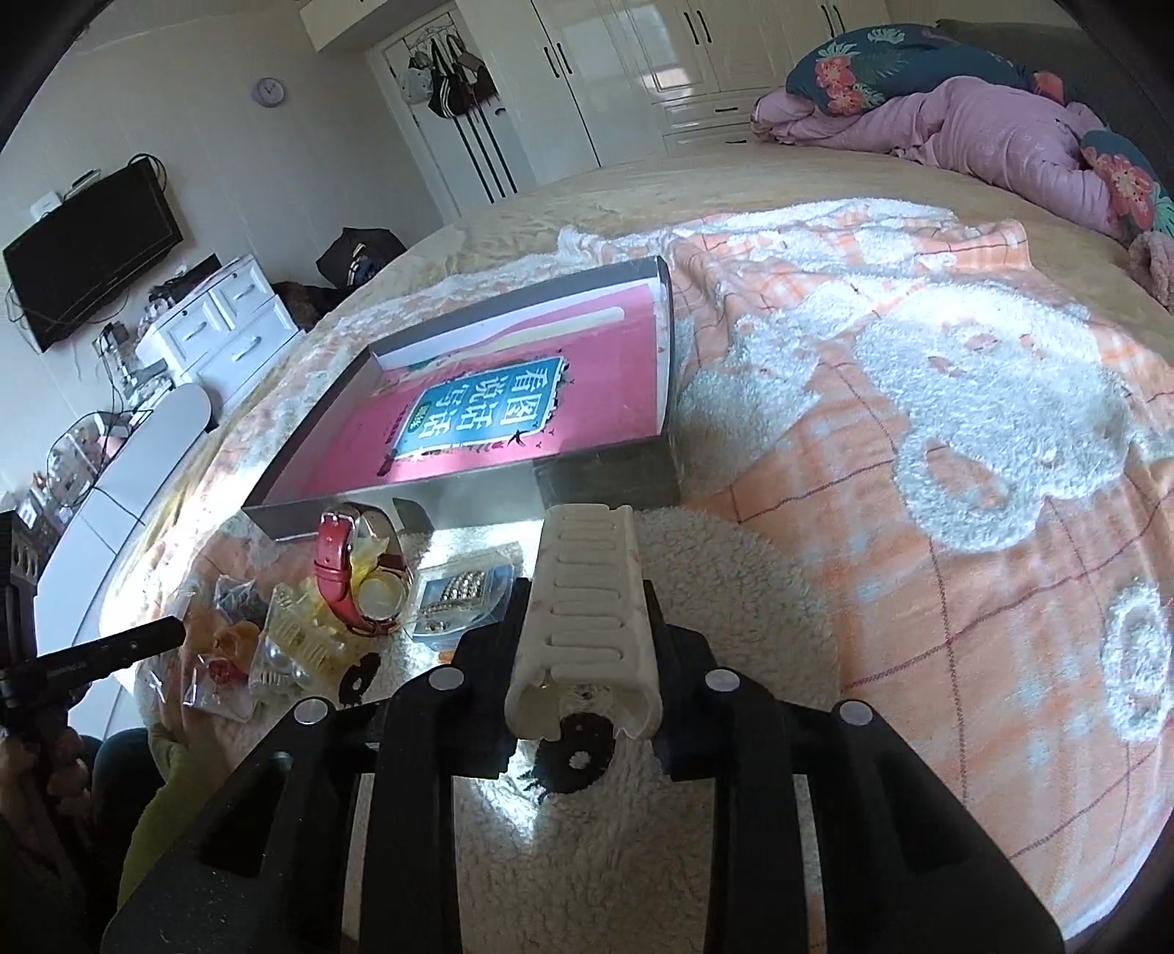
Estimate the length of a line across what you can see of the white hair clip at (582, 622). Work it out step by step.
Physical size ~ 2.5 cm
Edge pixels: (523, 622), (649, 622)
Apparent size = 649 - 523 = 126 px
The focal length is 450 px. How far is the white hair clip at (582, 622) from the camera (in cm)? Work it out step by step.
Distance from the camera = focal length * physical size / apparent size = 450 * 2.5 / 126 = 8.9 cm
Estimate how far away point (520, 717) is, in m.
0.07
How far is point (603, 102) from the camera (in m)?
1.85
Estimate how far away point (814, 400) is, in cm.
19.8
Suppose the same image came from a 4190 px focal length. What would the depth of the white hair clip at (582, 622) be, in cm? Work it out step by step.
Distance from the camera = focal length * physical size / apparent size = 4190 * 2.5 / 126 = 83.1 cm
